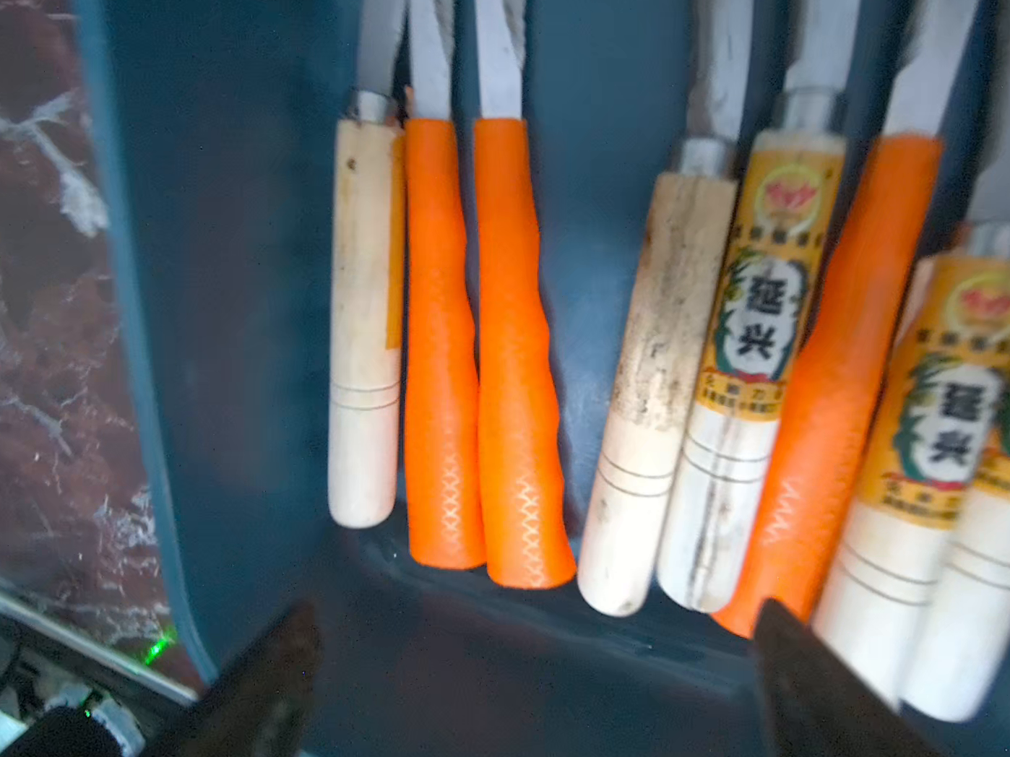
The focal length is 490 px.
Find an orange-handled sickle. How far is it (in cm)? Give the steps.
Position in the image: (518, 405)
Endpoints: (483, 119), (533, 588)
Apparent span = √((533 - 483)² + (588 - 119)²) = 472 px
True span ≈ 14.4 cm
Depth = focal length · true span / apparent span = 490 · 14.4 / 472 = 14.9 cm
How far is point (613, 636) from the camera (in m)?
0.185
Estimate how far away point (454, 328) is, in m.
0.161
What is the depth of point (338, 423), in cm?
16.8
